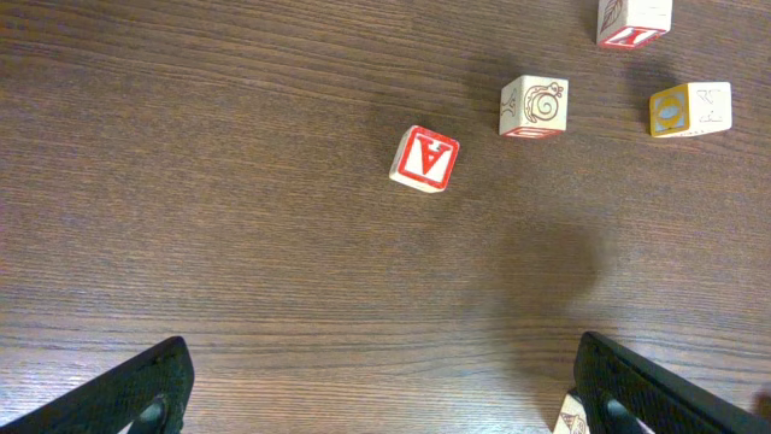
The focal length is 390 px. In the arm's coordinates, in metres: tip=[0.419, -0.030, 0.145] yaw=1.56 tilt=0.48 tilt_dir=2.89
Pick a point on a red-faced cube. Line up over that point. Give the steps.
Red-faced cube: pixel (424, 157)
Going straight down, the gripper lands at: (352, 273)
Error right in the image: about 0.038 m
Error up in the image: about 0.070 m
Image right, in the arm's axes = (cos(yaw), sin(yaw)) = (cos(1.56), sin(1.56)) = (0.011, 1.000)
Image up, in the arm's axes = (-sin(yaw), cos(yaw)) = (-1.000, 0.011)
Move = error right * image right + error up * image up = 0.038 * (0.011, 1.000) + 0.070 * (-1.000, 0.011) = (-0.070, 0.039) m
Goal = tip + move = (0.419, -0.030) + (-0.070, 0.039) = (0.349, 0.009) m
Distance to move = sqrt((-0.070)^2 + 0.039^2) = 0.080 m
Lined up before moving (within 0.02 m)? 0.080 >= 0.02, so no
